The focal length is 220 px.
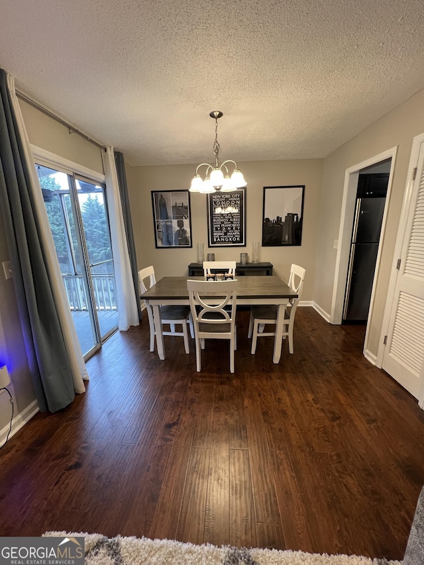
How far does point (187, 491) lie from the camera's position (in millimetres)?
1268

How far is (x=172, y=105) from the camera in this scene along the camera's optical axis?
198cm

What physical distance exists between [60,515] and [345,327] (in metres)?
3.51

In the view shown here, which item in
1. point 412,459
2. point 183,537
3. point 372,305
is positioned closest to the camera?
point 183,537

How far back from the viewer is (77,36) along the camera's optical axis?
4.13 ft

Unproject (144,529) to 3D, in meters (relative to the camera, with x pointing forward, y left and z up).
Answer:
(1.11, 0.34, -1.23)

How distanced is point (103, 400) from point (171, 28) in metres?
2.67

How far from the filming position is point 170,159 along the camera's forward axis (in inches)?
142

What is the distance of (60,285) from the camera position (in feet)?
6.38

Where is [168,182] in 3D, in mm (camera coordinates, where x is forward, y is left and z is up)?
(3920, 764, 1762)

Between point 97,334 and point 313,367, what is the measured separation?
2.62 metres

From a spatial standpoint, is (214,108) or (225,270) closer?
(214,108)

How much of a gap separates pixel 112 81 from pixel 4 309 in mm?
1864

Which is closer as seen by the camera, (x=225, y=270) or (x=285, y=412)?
(x=285, y=412)

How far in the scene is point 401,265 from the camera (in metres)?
2.05

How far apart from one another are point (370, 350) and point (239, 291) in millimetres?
1628

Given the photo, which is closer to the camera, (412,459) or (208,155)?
(412,459)

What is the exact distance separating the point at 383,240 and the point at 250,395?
2.04 meters

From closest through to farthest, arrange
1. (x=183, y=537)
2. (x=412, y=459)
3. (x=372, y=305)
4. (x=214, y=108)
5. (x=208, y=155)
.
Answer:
1. (x=183, y=537)
2. (x=412, y=459)
3. (x=214, y=108)
4. (x=372, y=305)
5. (x=208, y=155)

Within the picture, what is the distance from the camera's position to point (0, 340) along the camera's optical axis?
1604 mm

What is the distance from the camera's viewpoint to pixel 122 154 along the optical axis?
323cm

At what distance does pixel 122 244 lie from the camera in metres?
3.22

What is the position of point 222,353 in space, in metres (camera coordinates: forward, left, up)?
(2.69, -0.12, -0.86)
